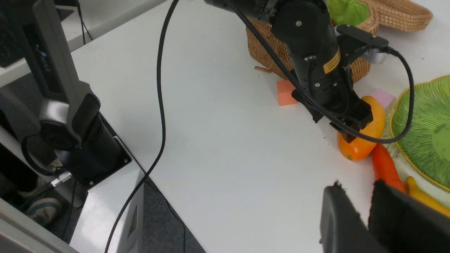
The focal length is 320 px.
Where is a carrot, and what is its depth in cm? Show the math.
Position in the image: (385, 170)
Edge pixels: (374, 175), (394, 167)
Span in the image = √((394 − 374)² + (175 − 167)²) = 22 px
Real span ≈ 3.2 cm
Distance = focal length × real span / span in the image = 320 × 3.2 / 22 = 46.5 cm
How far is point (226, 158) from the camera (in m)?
0.579
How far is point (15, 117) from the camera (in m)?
1.894
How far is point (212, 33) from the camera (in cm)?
85.4
